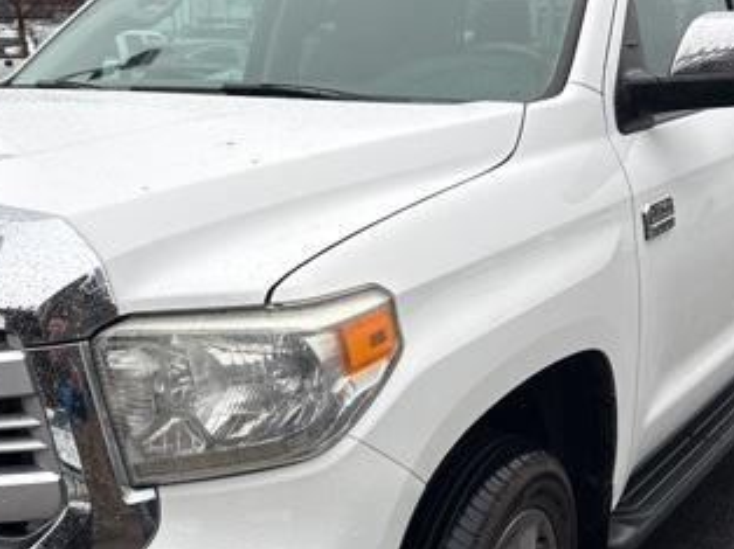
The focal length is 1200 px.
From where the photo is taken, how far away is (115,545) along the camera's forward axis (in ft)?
5.45

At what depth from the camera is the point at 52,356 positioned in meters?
1.64

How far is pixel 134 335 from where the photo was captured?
1.68 metres

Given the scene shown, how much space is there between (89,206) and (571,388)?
127cm

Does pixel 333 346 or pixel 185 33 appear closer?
pixel 333 346

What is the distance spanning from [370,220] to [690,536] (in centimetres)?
241

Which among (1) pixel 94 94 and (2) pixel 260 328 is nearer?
(2) pixel 260 328

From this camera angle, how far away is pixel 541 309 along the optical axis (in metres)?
2.24

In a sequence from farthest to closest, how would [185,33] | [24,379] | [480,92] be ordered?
[185,33] → [480,92] → [24,379]

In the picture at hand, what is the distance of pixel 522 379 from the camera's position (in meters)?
2.20

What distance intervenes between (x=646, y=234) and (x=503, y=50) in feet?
1.82

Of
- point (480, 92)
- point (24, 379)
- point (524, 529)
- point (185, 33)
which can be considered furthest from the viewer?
point (185, 33)

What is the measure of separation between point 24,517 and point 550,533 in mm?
1162

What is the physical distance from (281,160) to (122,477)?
641 mm

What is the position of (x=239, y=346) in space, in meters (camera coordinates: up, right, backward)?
(-0.10, -0.18, -1.72)

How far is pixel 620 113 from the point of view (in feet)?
8.99

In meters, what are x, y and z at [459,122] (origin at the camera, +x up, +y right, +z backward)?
(0.29, 0.18, -2.37)

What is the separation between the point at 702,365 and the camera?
328 cm

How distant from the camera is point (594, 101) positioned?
267 centimetres

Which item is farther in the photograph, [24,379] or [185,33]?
[185,33]

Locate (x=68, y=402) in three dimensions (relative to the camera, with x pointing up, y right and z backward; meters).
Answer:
(-0.18, -0.41, -1.65)

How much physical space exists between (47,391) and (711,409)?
251 centimetres

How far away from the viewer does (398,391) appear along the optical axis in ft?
6.06
